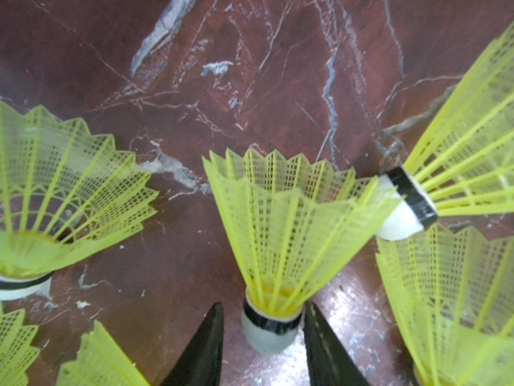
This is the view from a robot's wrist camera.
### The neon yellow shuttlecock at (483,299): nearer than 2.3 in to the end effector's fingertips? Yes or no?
No.

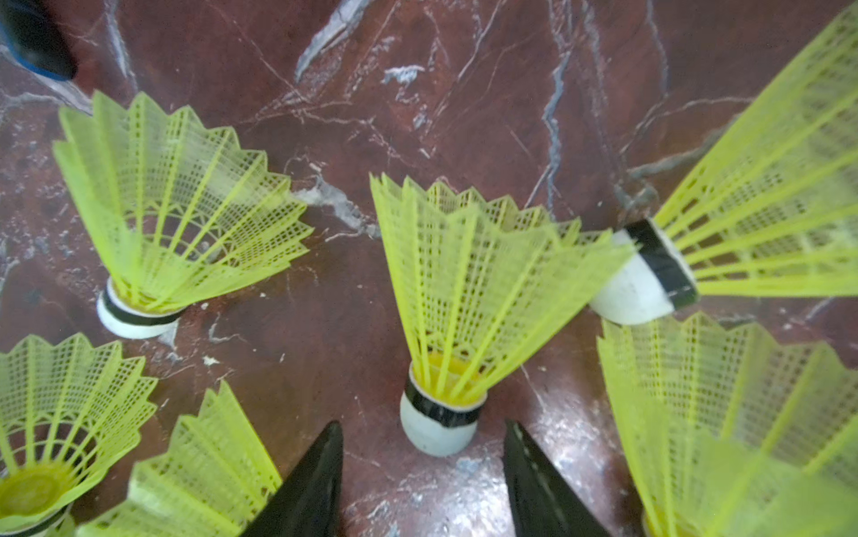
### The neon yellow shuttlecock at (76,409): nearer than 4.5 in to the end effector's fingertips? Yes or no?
No.

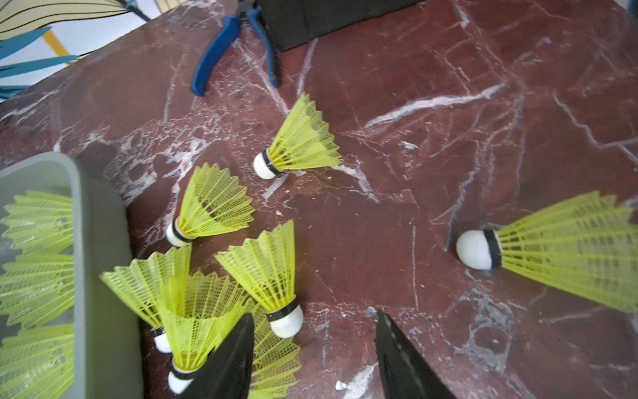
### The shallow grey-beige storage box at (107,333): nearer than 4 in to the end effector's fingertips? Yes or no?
No.

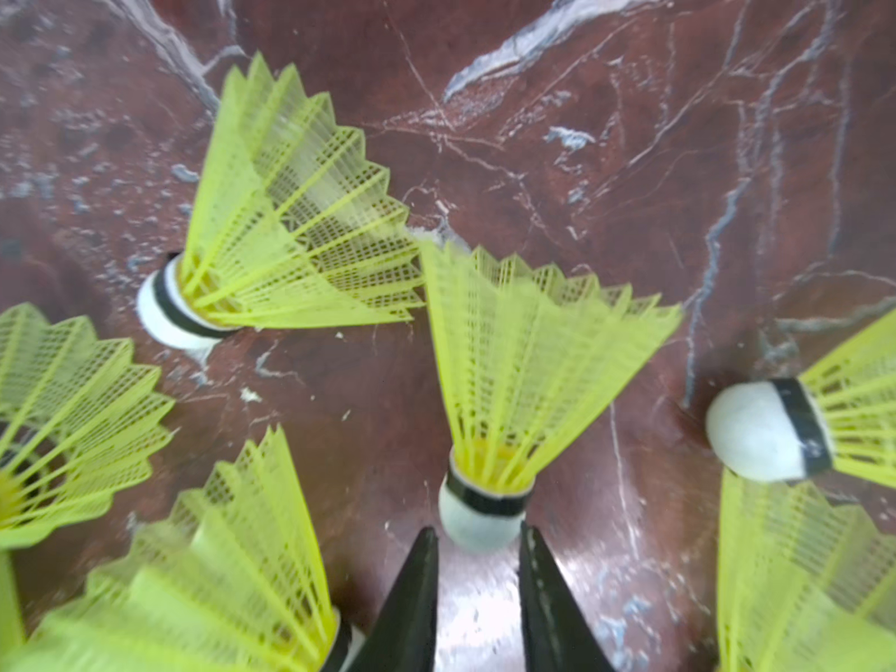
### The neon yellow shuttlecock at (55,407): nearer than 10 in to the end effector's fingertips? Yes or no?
Yes.

